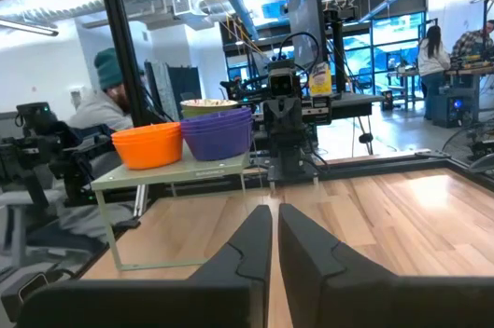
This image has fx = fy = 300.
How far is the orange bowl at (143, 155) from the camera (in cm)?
48.4
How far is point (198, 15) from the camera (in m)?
4.619
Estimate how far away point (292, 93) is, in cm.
60.5
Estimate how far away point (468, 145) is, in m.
2.604
